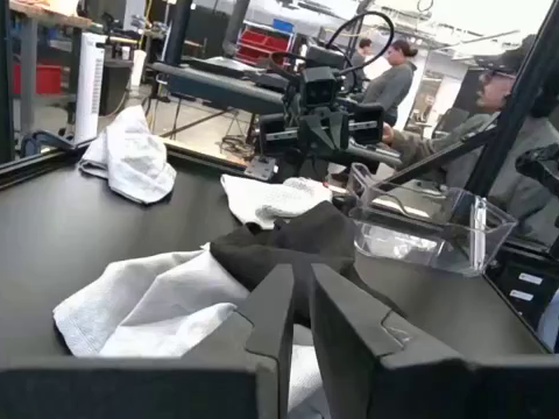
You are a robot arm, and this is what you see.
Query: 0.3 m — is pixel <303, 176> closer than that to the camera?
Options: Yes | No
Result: No
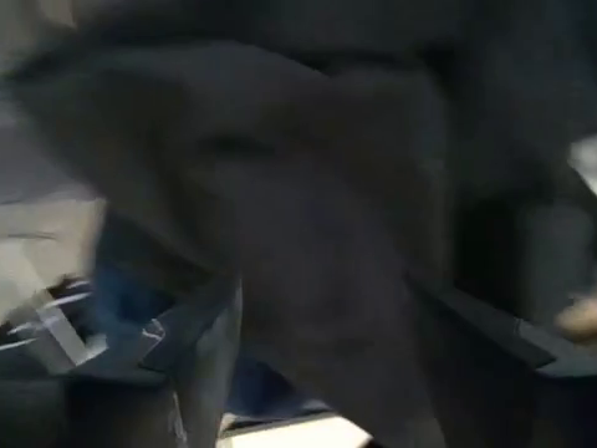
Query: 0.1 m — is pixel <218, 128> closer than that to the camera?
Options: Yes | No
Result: No
